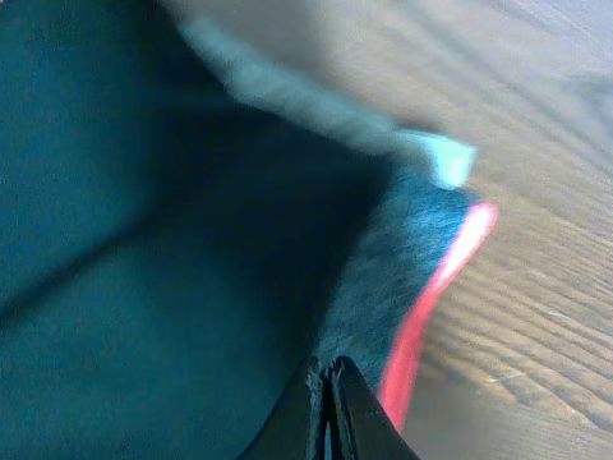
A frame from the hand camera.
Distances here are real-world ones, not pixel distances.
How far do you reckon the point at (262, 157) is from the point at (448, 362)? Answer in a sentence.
The estimated distance from the point at (448, 362) to the point at (262, 157) is 18.3 centimetres.
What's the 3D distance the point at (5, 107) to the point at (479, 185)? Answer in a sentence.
From the point at (5, 107) to the point at (479, 185) it is 28.4 centimetres.
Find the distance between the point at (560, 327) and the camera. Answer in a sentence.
From the viewpoint of this photo, the point at (560, 327) is 30.1 centimetres away.
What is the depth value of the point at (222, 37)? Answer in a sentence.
The estimated depth of the point at (222, 37) from the camera is 26.2 centimetres.
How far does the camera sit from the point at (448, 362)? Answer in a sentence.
The point at (448, 362) sits 27.7 centimetres from the camera.
